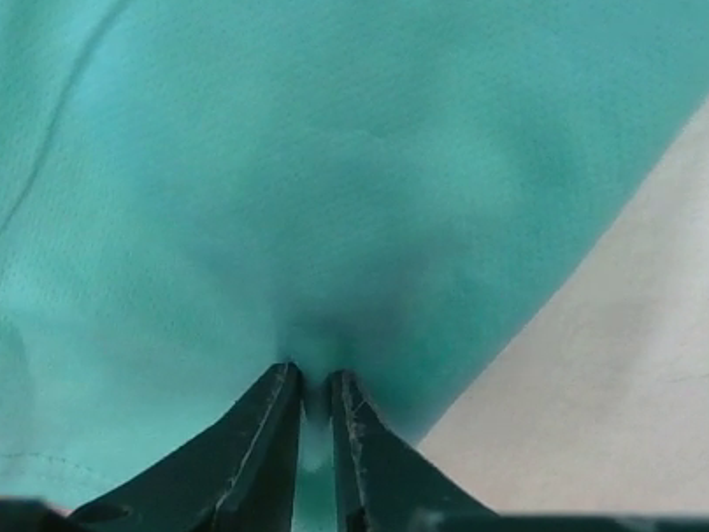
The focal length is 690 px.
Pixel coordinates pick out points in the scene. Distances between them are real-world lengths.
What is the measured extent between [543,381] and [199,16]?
3.78 inches

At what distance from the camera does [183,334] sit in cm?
14.7

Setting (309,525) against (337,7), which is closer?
(337,7)

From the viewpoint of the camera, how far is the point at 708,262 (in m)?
0.13

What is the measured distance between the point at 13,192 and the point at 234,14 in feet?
0.19

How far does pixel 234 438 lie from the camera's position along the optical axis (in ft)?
0.33

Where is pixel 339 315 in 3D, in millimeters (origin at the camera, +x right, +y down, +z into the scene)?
(-3, 10, 140)

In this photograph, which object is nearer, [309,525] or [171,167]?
[171,167]

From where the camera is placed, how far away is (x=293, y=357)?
147 millimetres

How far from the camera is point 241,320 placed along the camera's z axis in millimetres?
144

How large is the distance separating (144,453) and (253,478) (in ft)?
0.29

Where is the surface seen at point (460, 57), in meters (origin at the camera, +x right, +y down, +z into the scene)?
(0.018, -0.035, 0.117)

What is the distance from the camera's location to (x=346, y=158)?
0.412ft

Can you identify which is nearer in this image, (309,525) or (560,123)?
(560,123)

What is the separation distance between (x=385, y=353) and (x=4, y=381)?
3.56 inches

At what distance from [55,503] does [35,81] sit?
109 mm

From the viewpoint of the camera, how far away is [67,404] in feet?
0.53

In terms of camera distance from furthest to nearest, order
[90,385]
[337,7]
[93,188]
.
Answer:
[90,385] > [93,188] > [337,7]

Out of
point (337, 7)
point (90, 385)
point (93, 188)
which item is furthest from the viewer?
point (90, 385)

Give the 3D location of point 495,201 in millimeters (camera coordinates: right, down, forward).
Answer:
(25, -11, 125)

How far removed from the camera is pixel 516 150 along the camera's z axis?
0.12 m

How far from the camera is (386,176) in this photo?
126 mm
